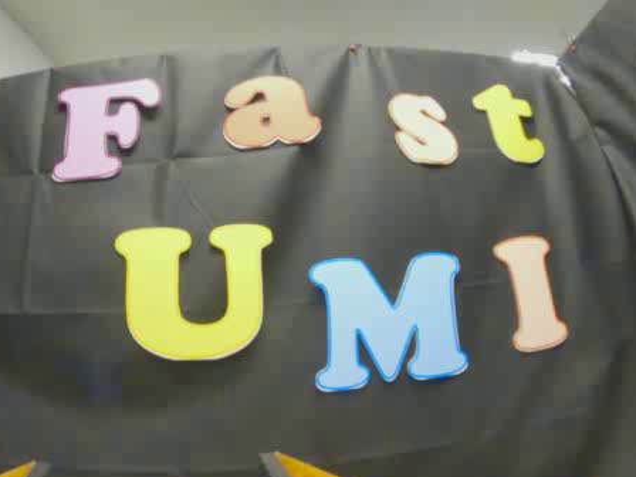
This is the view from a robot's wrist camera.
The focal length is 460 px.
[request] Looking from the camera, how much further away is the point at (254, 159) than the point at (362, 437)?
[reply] 7.9 inches
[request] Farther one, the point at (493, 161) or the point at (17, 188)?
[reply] the point at (493, 161)
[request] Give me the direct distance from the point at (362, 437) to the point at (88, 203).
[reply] 34.4 inches
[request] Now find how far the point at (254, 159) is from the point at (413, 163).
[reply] 15.7 inches
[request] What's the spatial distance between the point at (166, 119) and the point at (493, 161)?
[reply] 34.6 inches
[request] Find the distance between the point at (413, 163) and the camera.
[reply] 44.2 inches
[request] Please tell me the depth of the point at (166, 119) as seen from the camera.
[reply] 42.8 inches
